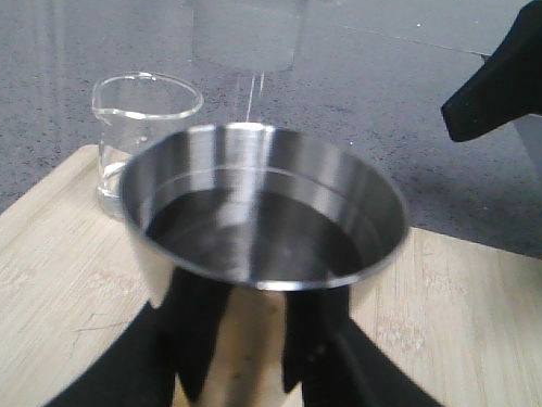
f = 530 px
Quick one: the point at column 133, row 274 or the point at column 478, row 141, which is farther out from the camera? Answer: The point at column 478, row 141
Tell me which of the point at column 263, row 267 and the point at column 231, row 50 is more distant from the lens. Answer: The point at column 231, row 50
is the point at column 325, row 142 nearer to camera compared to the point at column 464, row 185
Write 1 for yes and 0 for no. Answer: 1
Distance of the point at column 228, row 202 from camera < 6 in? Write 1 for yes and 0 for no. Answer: 1
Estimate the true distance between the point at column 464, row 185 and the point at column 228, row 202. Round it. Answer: About 12 in
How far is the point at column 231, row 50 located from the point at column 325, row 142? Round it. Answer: About 18 in
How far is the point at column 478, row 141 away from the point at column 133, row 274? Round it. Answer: About 13 in
